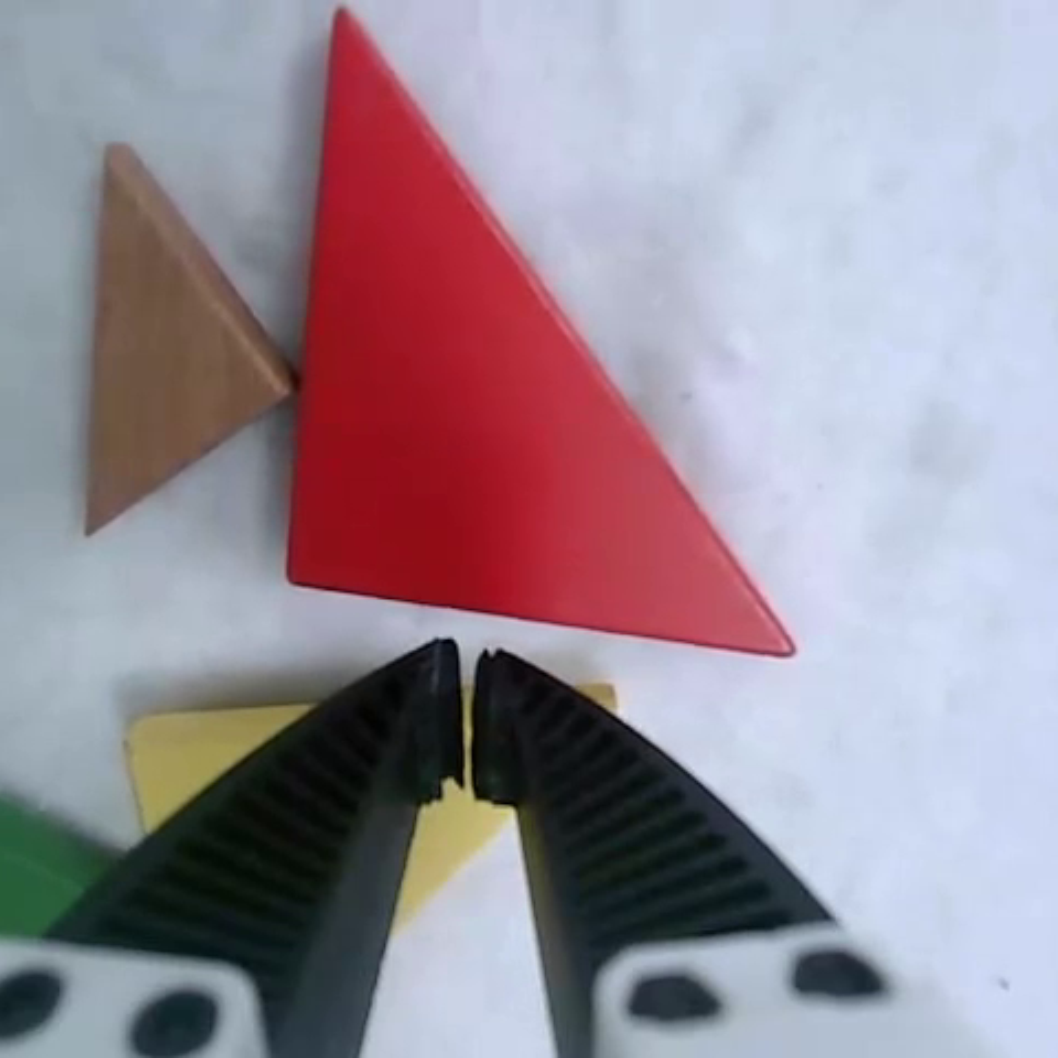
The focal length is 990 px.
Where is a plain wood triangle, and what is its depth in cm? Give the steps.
Location: (162, 344)
Endpoints: (94, 337), (277, 345)
Size in pixels = √((277 - 94)² + (345 - 337)²) = 183 px
Physical size ≈ 2.1 cm
Distance from the camera = focal length × physical size / size in pixels = 990 × 2.1 / 183 = 11.4 cm
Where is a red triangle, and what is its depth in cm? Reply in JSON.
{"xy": [459, 441], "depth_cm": 11.9}
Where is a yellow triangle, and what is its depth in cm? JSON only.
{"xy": [197, 761], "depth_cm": 13.6}
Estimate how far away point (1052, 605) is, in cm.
12.9
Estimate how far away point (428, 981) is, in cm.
15.5
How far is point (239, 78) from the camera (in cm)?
11.3
